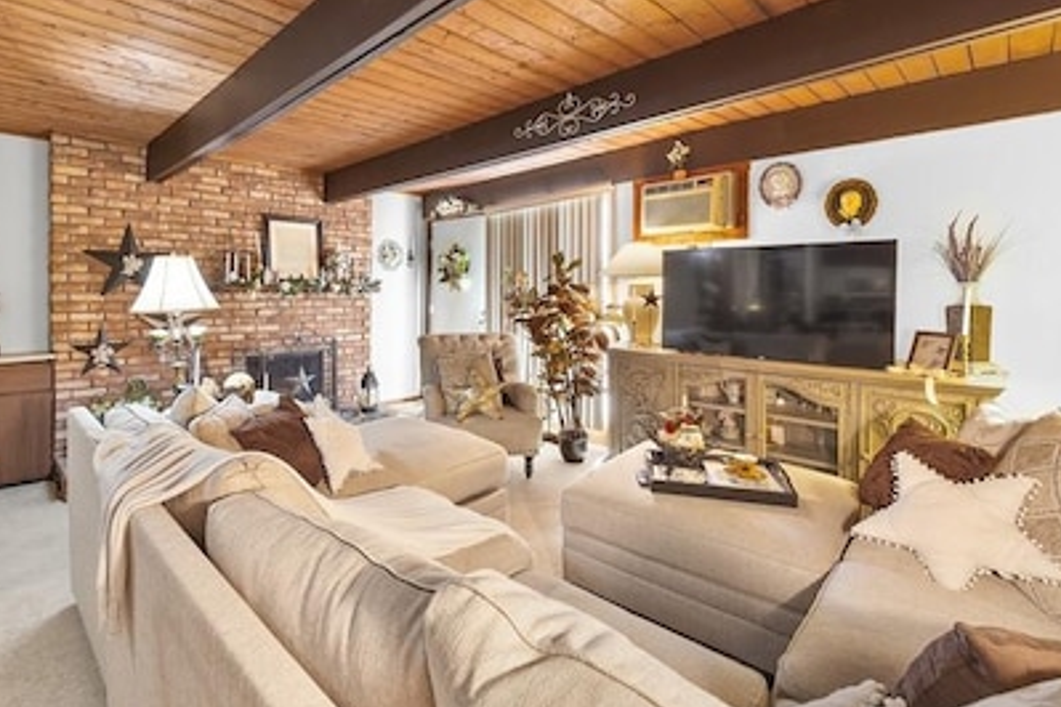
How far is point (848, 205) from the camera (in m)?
3.510
